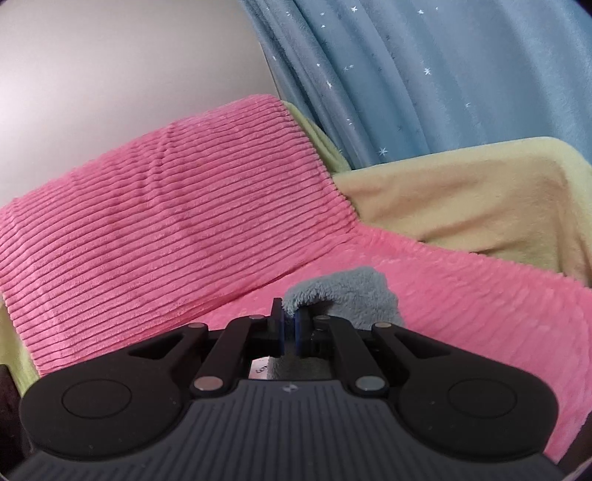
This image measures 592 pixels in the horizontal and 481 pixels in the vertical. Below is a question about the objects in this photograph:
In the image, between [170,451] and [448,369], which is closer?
[170,451]

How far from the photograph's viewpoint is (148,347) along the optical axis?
7.1 cm

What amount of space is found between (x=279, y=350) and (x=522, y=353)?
0.510 ft

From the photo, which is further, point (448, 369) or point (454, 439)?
point (448, 369)

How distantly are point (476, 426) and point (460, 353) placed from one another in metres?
0.028

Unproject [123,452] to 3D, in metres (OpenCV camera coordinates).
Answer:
(-0.031, 0.036, 0.031)

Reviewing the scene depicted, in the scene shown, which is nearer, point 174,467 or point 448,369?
point 174,467

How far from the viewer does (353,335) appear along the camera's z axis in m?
0.086

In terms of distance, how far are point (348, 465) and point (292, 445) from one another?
0.011m

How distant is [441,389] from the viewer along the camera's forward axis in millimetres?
50

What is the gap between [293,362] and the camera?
10.6 cm

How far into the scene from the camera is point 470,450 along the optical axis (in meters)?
0.032

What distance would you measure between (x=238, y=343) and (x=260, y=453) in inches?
1.71

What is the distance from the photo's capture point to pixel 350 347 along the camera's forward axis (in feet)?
0.254

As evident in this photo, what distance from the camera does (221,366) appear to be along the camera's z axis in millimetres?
64

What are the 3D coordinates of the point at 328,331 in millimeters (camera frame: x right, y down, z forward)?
(10, 29, 95)

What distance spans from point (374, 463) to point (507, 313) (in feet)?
0.616

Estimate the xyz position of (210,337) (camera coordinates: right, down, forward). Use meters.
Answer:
(-0.030, 0.030, 0.088)

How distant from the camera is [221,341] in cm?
7.9

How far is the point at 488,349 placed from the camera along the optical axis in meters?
0.144
